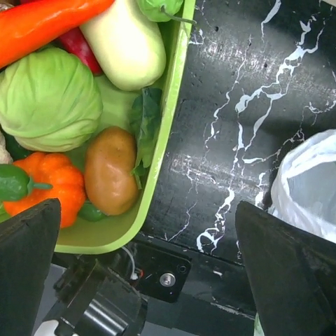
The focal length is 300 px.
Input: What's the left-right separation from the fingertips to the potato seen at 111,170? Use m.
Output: 0.036 m left
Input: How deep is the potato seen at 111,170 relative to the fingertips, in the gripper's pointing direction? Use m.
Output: 0.102 m
